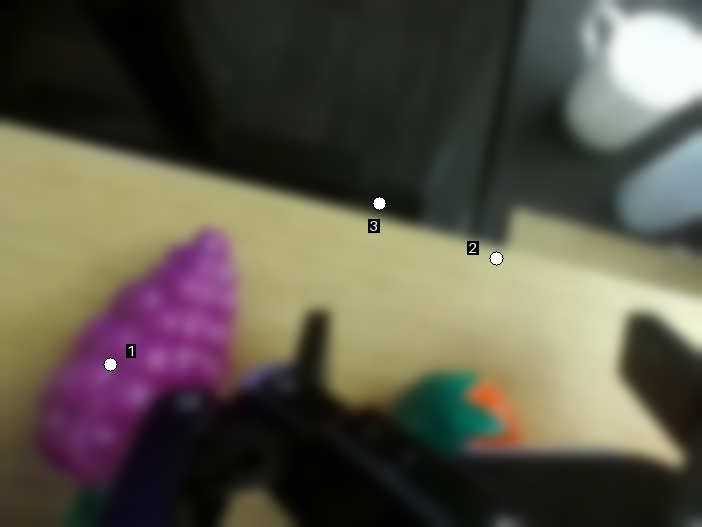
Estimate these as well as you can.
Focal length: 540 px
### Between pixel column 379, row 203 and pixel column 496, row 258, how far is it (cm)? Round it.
around 86 centimeters

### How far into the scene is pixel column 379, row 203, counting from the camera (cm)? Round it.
around 104 centimeters

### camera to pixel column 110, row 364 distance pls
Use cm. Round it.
around 14 centimeters

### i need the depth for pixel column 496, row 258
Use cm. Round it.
around 19 centimeters

